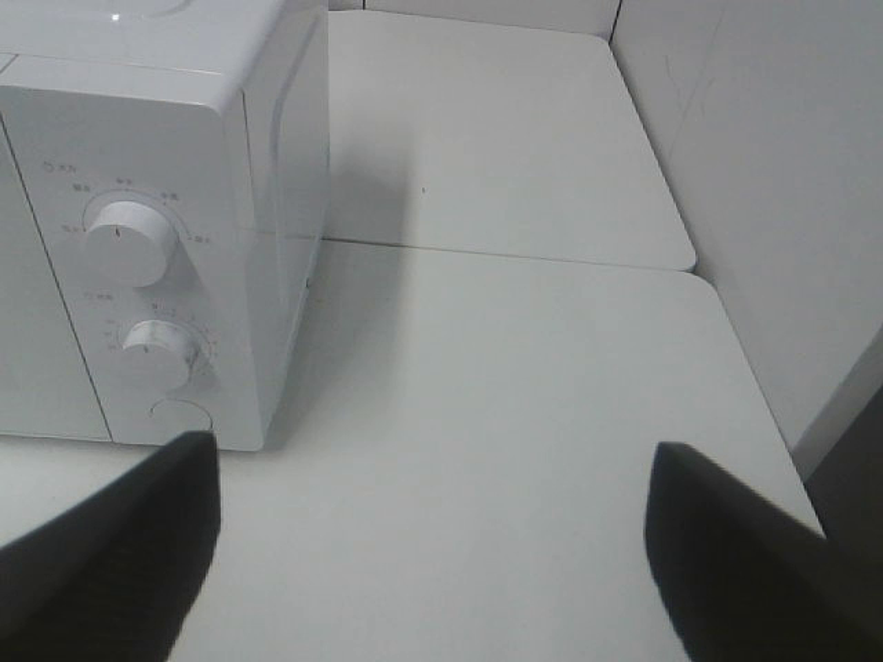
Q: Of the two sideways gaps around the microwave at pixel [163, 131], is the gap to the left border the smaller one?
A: yes
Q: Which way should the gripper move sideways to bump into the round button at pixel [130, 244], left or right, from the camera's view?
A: left
